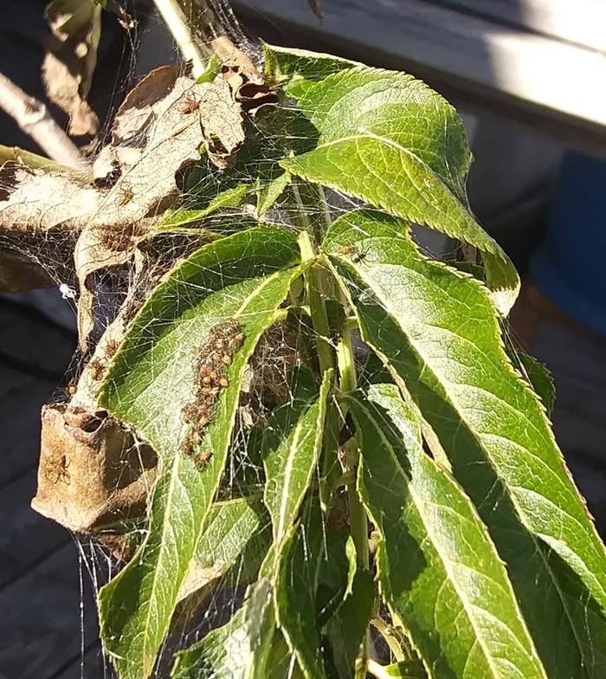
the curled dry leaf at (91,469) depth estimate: 31 centimetres
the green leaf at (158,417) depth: 28 centimetres
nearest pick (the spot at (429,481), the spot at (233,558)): The spot at (429,481)
